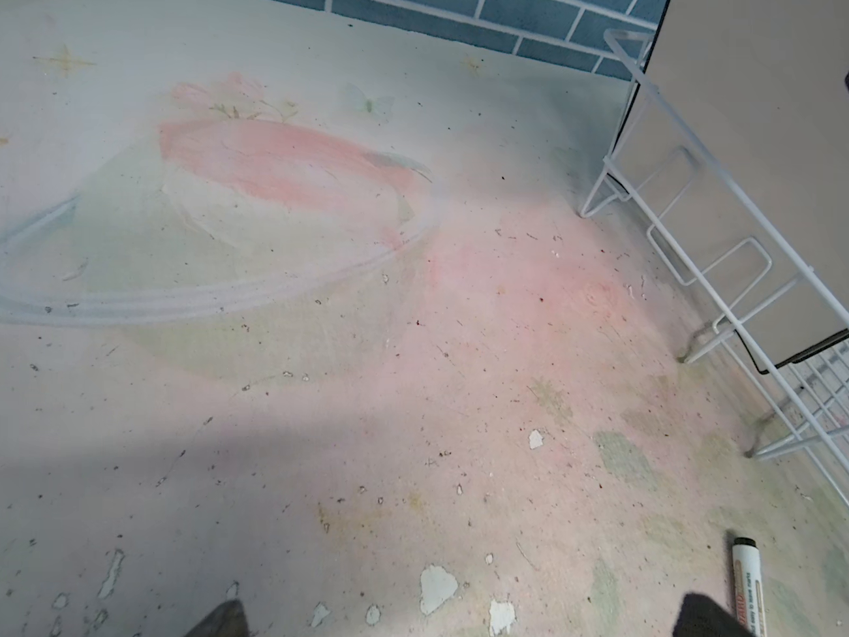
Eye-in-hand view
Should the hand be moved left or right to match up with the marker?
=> right
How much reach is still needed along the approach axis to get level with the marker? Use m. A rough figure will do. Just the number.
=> 0.11
